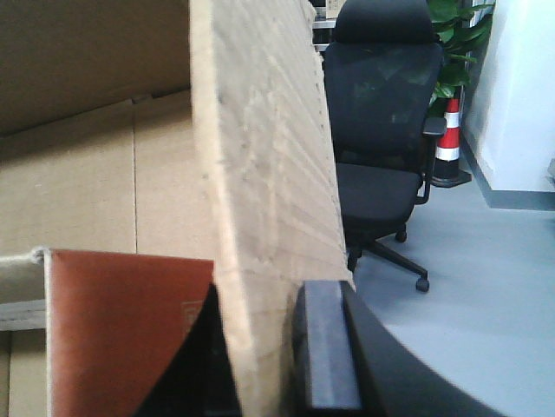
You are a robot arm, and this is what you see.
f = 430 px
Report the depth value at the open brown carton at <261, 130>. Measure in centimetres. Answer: 11.3 cm
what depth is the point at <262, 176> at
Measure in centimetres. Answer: 10.6 cm
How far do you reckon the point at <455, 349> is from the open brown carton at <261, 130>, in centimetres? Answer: 155.8 cm
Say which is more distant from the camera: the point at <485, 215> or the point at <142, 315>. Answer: The point at <485, 215>
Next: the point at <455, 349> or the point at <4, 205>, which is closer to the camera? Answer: The point at <4, 205>
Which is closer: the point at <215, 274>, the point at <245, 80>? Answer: The point at <215, 274>
